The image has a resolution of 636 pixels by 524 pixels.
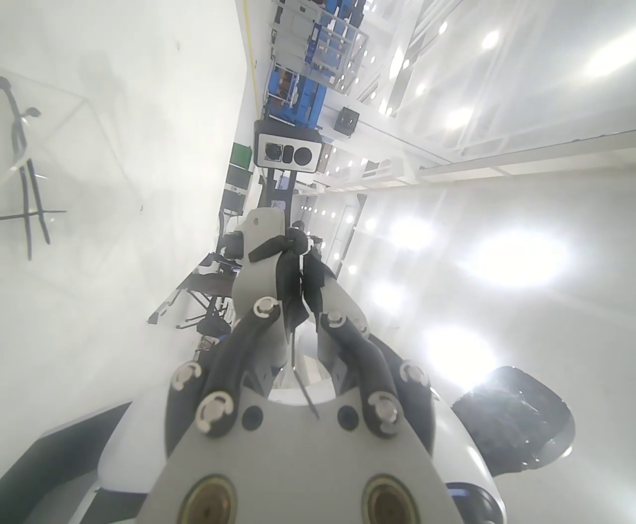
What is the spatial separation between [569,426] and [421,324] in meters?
4.60

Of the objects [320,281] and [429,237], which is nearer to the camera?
[320,281]

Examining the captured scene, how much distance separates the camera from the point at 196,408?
0.214 ft

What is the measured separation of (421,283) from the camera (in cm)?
470.5

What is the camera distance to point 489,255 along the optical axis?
3860mm

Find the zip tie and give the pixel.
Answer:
[307,398]

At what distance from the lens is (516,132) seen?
3.60 m

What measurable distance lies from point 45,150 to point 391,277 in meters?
5.61

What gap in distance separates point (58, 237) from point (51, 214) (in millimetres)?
22

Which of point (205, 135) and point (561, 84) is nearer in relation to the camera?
point (205, 135)

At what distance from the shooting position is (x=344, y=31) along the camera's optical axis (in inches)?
154.59

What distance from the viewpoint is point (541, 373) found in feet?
10.21

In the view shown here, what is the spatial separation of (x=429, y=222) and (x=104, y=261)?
5.52 meters

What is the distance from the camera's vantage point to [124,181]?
0.24 meters

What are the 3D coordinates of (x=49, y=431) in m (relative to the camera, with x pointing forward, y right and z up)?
(0.223, -0.257, -0.172)

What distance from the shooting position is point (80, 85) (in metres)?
0.17

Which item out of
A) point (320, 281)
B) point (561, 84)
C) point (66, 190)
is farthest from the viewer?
point (561, 84)

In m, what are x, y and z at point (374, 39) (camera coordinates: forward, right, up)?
(4.576, 1.413, 4.547)
